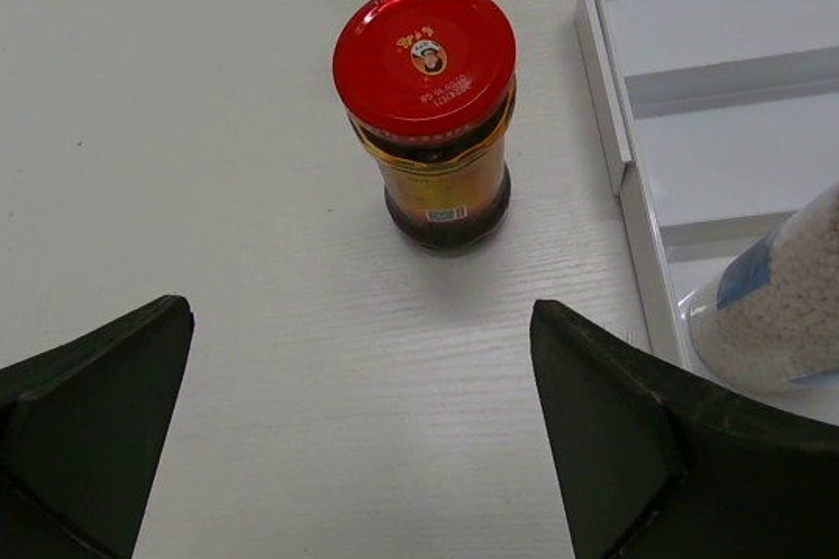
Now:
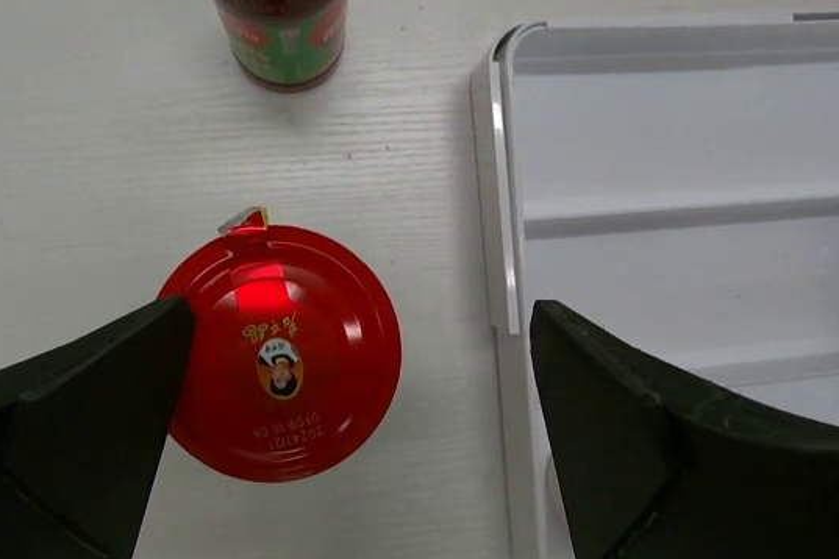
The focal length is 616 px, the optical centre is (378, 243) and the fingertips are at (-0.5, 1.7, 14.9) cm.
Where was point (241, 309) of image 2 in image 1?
[392, 32]
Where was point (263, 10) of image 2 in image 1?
out of view
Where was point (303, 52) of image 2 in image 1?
out of view
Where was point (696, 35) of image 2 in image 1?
out of view
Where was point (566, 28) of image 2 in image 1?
out of view
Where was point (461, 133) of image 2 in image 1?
[572, 55]
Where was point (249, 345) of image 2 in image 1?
[403, 50]
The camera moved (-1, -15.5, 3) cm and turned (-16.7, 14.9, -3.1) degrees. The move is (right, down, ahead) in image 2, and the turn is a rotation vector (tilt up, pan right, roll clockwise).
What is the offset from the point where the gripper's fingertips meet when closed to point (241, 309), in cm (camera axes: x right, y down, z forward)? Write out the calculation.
In image 1: (392, 32)
Lens distortion: small
Without the rotation = (392, 32) rotated by (16.7, -14.9, 3.1) degrees = (236, -213)
Disparity in y = -213 - 309 = -522 px
Pixels from centre = -213 - 243 = -456 px
Depth = (focal length * move down - pixels from centre * move ahead) / disparity = (616 * (-15.5) - (-456) * 3) / (-522) = (-9548 - (-1368)) / (-522) = -8180 / (-522) = 15.7 cm
Right of the camera = (x - centre x) * depth / focal length = (241 - 378) * 15.7 / 616 = -3.5 cm
Down from the camera = (y - centre y) * depth / focal length = (309 - 243) * 15.7 / 616 = 1.7 cm
From the fingertips = (right, down, depth) - fingertips = (-3.5, 1.7, 15.7) - (-0.5, 1.7, 14.9) = (-3.0, 0.0, 0.8) cm
Is that point where the fingertips would close? maybe
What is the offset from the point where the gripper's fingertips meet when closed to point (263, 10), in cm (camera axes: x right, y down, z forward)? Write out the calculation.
In image 1: out of view, so can't triangulate
Estimated depth: about 20.0 cm
Right of the camera = (x - centre x) * depth / focal length = (263 - 378) * 20.0 / 616 = -3.7 cm
Down from the camera = (y - centre y) * depth / focal length = (10 - 243) * 20.0 / 616 = -7.6 cm
From the fingertips = (right, down, depth) - fingertips = (-3.7, -7.6, 20.0) - (-0.5, 1.7, 14.9) = (-3.2, -9.3, 5.1) cm
Is that point where the fingertips would close? no
